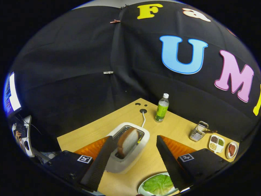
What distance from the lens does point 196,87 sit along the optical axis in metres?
0.466

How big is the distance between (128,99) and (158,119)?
496 millimetres

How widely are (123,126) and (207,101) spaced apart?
56.3 cm

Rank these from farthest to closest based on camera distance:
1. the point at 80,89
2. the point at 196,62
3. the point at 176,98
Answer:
the point at 80,89
the point at 176,98
the point at 196,62

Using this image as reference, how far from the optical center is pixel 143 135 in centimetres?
26.0

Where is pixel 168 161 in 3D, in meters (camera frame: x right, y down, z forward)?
(0.045, 0.088, 0.074)

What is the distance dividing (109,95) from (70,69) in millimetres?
488

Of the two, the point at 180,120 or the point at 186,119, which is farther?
the point at 186,119

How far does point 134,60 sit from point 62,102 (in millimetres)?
741

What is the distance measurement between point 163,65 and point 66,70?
0.739m

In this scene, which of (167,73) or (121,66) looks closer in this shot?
(167,73)

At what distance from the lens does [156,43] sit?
1.700 ft

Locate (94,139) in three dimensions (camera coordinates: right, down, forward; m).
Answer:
(-0.196, 0.251, 0.399)

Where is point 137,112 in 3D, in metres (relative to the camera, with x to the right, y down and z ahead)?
(0.049, 0.115, 0.630)

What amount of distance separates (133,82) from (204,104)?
2.105 feet

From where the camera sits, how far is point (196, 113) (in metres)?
0.518

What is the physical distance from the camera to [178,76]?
0.528m

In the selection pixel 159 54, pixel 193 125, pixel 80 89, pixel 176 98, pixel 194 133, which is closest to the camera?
pixel 194 133

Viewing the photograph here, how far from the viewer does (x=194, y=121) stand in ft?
1.777

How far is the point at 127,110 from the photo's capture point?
648 mm

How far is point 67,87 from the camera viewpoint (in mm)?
592

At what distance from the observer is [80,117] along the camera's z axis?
74.6 centimetres
